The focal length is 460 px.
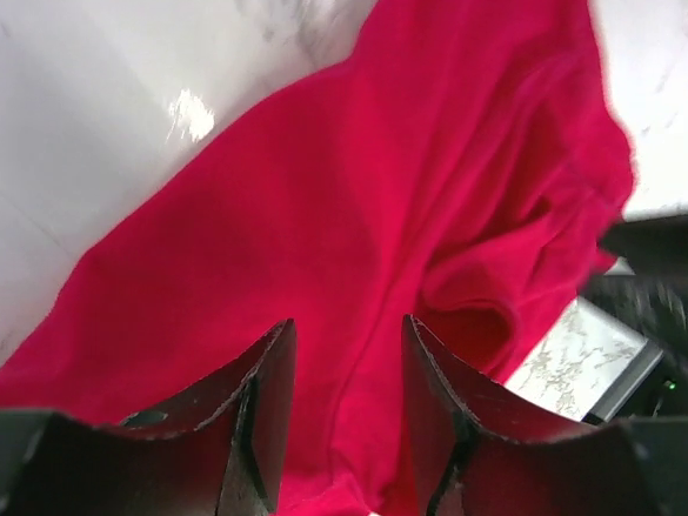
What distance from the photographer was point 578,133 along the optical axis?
22.7 centimetres

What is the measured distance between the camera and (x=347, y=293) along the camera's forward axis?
0.557 ft

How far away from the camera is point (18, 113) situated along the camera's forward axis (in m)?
0.116

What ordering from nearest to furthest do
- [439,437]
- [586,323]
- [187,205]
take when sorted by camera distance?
[439,437], [187,205], [586,323]

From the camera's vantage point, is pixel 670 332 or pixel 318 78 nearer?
pixel 670 332

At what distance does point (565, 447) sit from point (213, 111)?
0.432 ft

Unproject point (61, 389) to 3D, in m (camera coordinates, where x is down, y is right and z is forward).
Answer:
(0.036, -0.076, 0.124)

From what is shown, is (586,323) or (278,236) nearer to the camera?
(278,236)

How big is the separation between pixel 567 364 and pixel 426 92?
0.254m

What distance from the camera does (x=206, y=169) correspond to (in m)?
0.140

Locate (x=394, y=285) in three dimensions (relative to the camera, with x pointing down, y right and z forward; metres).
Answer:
(0.011, 0.020, 0.183)

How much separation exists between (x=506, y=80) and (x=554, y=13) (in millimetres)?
40

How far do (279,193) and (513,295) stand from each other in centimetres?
12.9

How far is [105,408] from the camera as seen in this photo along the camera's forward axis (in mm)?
131

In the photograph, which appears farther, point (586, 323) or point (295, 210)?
point (586, 323)

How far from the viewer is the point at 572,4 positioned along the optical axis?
201 millimetres

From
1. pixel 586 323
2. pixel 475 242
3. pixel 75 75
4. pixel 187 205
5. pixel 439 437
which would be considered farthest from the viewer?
pixel 586 323

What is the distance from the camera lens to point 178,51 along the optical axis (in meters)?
0.130

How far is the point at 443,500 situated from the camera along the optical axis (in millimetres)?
77

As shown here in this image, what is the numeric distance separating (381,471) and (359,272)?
0.092m

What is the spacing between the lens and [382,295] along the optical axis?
179 mm

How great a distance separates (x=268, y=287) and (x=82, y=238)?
58mm

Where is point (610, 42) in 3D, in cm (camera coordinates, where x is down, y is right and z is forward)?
(-11.0, 13.6, 23.2)
